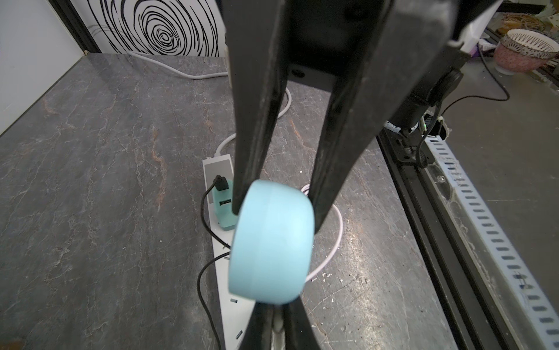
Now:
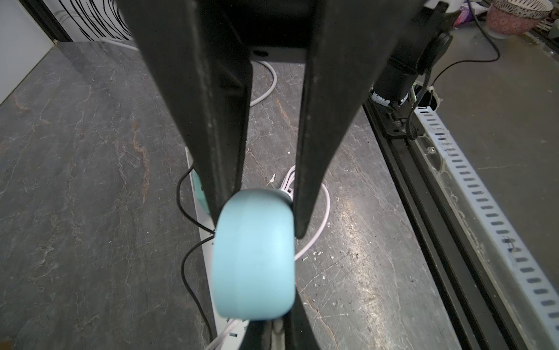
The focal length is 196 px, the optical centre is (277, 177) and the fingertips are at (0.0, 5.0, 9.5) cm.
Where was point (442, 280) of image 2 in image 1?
[452, 312]
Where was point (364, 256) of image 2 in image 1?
[373, 281]
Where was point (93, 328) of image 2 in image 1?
[101, 335]
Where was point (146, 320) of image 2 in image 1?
[155, 330]
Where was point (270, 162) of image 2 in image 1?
[282, 180]
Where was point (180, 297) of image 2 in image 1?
[188, 309]
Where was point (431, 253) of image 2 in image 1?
[441, 283]
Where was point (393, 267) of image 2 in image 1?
[402, 295]
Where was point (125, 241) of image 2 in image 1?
[138, 248]
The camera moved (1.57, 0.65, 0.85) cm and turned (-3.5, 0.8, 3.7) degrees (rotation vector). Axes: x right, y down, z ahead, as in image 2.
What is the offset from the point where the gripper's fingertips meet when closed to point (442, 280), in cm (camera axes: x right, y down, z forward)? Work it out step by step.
In image 1: (452, 312)
Lens distortion: small
With the camera's turn undone = (452, 312) rotated by (3.5, -0.8, -3.7) degrees = (448, 283)
Shift in x = 448 − 442 = 6 px, too small to triangulate
Depth ≈ 23.8 cm
Right of the camera ≈ 20.1 cm
Down from the camera ≈ 11.7 cm
Offset = (right, down, depth) − fingertips = (20.1, 11.7, 23.8) − (0.0, 5.0, 9.5) = (20.1, 6.7, 14.3) cm
Between the fingers? no
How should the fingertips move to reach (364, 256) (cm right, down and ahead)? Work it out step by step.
In image 1: (373, 281)
Lens distortion: small
With the camera's turn undone = (373, 281) rotated by (3.5, -0.8, -3.7) degrees = (373, 259)
Shift in x = 373 − 364 = 9 px, too small to triangulate
Depth ≈ 25.0 cm
Right of the camera ≈ 11.1 cm
Down from the camera ≈ 9.5 cm
Offset = (right, down, depth) − fingertips = (11.1, 9.5, 25.0) − (0.0, 5.0, 9.5) = (11.1, 4.5, 15.5) cm
Between the fingers? no
